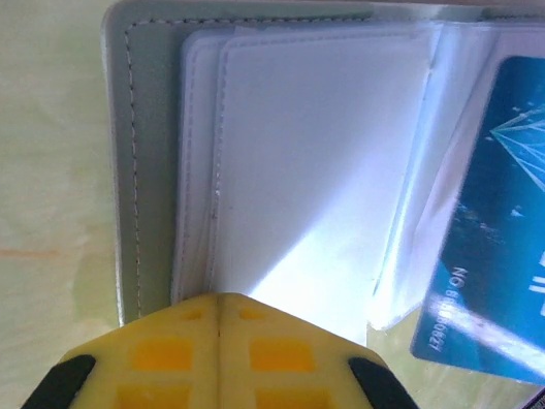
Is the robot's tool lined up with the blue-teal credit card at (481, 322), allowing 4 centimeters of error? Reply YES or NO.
NO.
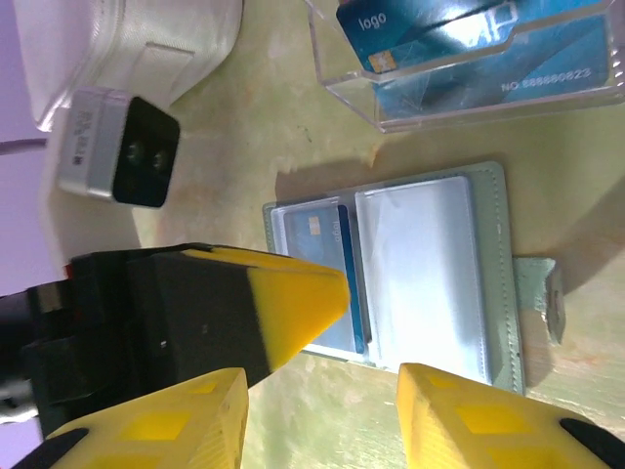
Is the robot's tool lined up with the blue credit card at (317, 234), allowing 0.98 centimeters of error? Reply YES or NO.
NO.
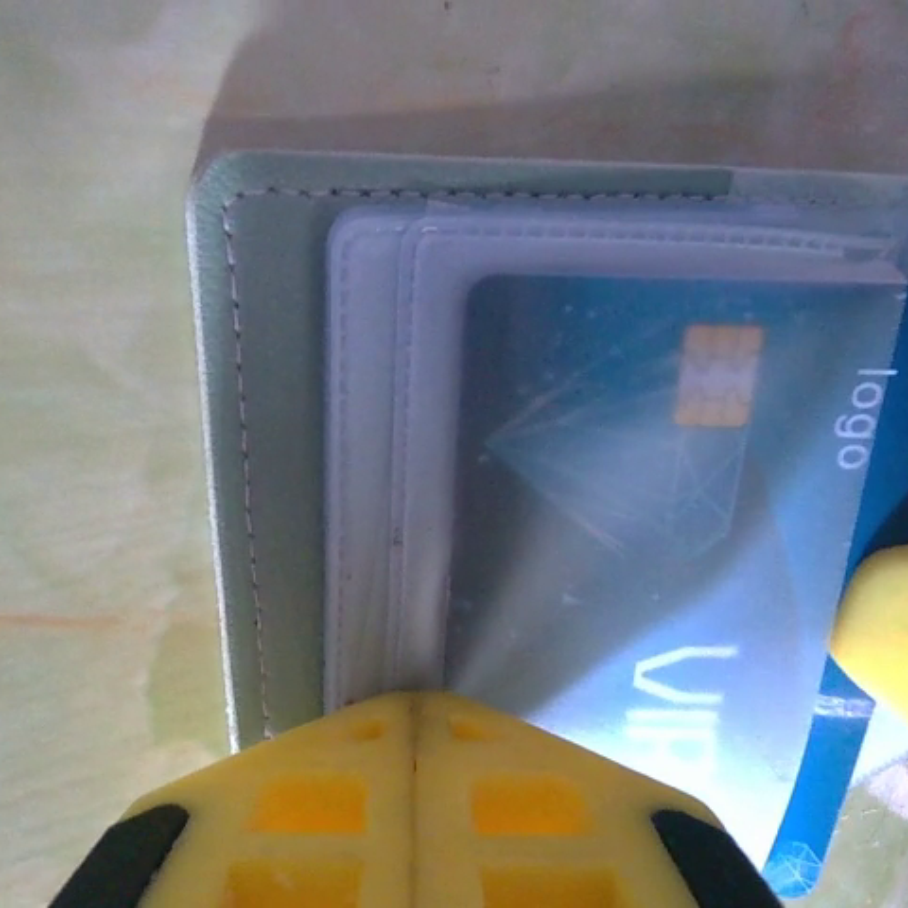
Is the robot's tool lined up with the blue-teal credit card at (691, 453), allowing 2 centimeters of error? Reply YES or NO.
NO.
